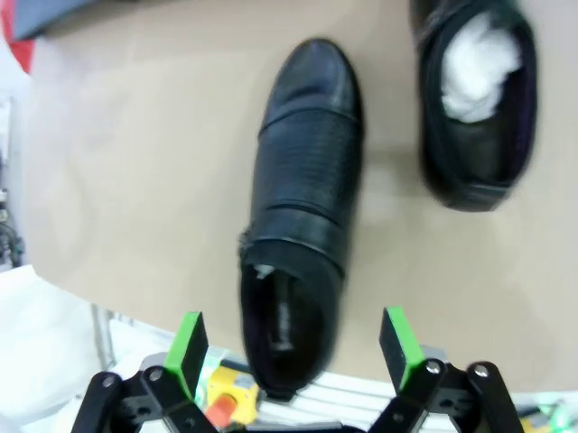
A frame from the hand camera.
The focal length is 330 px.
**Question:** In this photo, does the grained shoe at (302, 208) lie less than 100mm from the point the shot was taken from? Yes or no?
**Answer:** no

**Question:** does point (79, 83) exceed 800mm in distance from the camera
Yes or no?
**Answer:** no

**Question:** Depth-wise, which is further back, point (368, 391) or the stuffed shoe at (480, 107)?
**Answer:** Point (368, 391), by depth.

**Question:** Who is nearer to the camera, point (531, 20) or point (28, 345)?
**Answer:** Point (531, 20), by the look of it.

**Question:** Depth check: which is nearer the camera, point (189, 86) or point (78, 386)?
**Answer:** Point (189, 86) is in front.

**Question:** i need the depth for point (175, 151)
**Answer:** Its depth is about 308mm.

